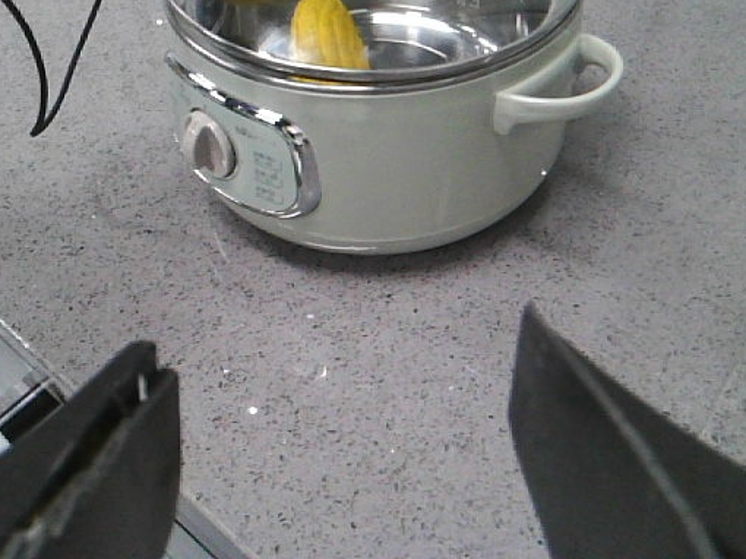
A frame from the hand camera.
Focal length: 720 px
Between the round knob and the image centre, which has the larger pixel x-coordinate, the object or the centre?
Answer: The centre
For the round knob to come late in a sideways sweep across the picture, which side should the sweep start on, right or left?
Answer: Right
